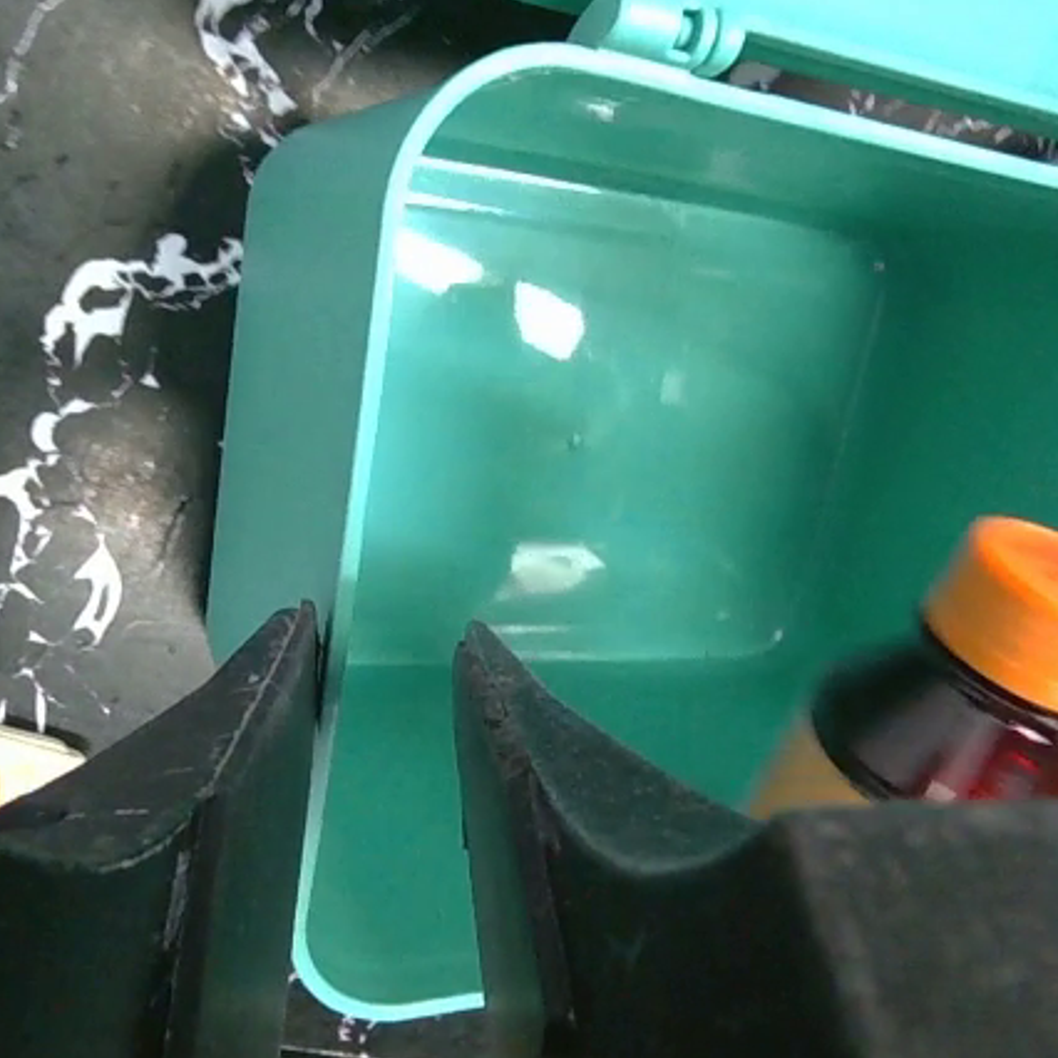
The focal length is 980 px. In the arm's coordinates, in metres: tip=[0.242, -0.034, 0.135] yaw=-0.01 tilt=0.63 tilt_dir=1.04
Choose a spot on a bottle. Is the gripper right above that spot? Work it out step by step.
Bottle: pixel (1039, 639)
Where the gripper would land: (243, 451)
Offset right in the picture ≈ 0.085 m
Offset up in the picture ≈ 0.004 m
Picture right, in the arm's axes = (cos(yaw), sin(yaw)) = (cos(-0.01), sin(-0.01)) = (1.000, -0.010)
Picture up, in the arm's axes = (-sin(yaw), cos(yaw)) = (0.010, 1.000)
Move = offset right × picture right + offset up × picture up = 0.085 × (1.000, -0.010) + 0.004 × (0.010, 1.000) = (0.085, 0.003) m
Goal = tip + move = (0.242, -0.034) + (0.085, 0.003) = (0.327, -0.031) m
Length of the move = √(0.085² + 0.003²) = 0.085 m
Lined up (within 0.02 m)? 0.085 ≥ 0.02, so no
